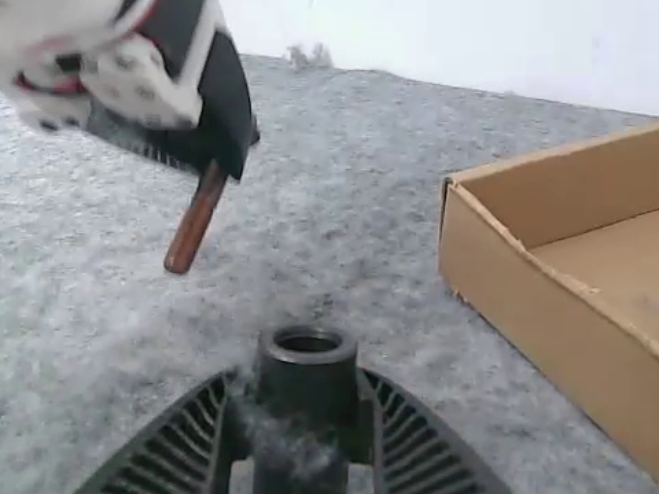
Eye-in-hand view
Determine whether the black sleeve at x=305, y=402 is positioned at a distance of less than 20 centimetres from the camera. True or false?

true

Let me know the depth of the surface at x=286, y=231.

approx. 28 centimetres

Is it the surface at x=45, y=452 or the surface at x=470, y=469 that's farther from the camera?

the surface at x=45, y=452

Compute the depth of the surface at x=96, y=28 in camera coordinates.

approx. 15 centimetres

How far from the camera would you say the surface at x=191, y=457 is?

approx. 10 centimetres

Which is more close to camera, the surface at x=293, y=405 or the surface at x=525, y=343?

the surface at x=293, y=405

